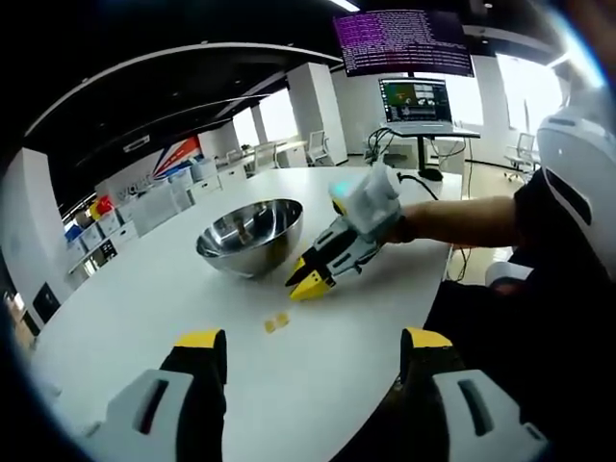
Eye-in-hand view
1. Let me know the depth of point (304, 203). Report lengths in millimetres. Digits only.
627
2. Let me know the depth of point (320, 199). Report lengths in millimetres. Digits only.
630
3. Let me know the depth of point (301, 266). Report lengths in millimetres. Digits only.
286
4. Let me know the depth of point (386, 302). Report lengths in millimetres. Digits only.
247
